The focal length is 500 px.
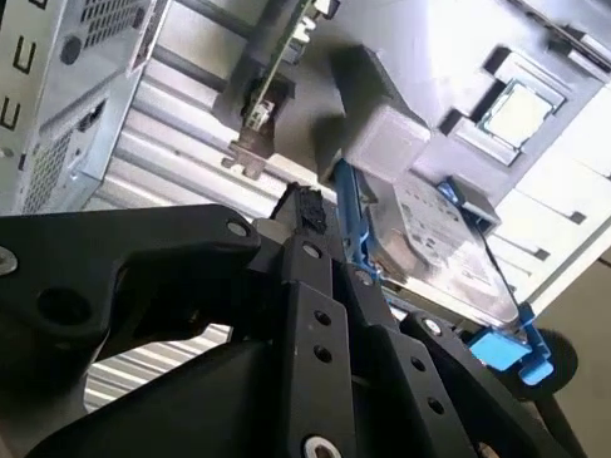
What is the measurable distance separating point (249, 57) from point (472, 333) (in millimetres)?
214

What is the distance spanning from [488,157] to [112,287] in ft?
1.047

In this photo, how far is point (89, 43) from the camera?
0.616ft

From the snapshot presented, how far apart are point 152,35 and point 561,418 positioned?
155.9cm

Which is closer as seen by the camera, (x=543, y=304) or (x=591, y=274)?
(x=543, y=304)

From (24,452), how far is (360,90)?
232 millimetres

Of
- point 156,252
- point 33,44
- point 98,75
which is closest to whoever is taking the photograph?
point 156,252

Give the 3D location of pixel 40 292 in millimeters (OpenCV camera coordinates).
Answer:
(-37, 9, 67)

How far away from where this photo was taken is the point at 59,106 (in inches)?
7.36

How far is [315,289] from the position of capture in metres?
0.103

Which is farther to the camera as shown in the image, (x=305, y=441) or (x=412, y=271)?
(x=412, y=271)

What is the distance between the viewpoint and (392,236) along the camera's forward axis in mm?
257

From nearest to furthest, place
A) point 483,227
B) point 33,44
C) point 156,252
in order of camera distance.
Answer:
1. point 156,252
2. point 33,44
3. point 483,227

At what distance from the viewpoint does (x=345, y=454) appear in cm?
6.4

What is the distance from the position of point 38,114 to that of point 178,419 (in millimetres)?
143

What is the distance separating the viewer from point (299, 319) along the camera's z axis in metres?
0.087

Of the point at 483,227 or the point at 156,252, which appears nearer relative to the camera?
the point at 156,252

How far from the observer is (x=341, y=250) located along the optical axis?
13.7cm

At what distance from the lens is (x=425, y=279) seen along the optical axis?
241 millimetres

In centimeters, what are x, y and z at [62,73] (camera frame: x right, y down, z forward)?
(-8.6, -5.5, 17.3)

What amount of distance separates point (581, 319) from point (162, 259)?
169.3 cm

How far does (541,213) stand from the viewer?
390 millimetres

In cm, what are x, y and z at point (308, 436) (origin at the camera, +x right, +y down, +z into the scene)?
(0.0, 2.7, 6.4)
